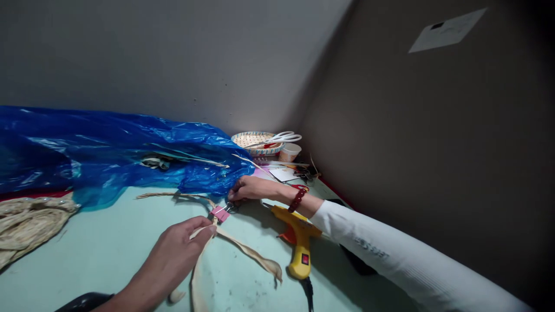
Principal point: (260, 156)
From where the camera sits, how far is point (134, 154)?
305 millimetres

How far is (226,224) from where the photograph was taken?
0.829 ft

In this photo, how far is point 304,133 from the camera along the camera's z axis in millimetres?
486

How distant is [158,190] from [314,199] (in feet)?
1.037

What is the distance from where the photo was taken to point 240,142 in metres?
0.462

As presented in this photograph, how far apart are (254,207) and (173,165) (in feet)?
0.954

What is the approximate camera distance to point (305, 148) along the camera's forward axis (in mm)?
499

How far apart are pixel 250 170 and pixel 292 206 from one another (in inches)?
5.61

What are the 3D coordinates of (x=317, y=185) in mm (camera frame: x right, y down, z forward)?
(164, 113, 391)

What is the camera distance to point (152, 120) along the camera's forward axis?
305 mm

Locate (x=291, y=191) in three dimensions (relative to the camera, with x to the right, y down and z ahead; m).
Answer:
(0.047, 0.073, 0.209)

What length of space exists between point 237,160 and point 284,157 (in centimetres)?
17.1

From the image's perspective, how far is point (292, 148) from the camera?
0.432 meters

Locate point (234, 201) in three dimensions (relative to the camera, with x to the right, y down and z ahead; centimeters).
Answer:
(-5.6, 12.8, 28.5)

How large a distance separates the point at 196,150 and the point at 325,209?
369 mm

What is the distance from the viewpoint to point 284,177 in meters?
0.401

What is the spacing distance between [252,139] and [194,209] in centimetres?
33.2

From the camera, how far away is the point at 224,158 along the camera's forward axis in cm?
38.7
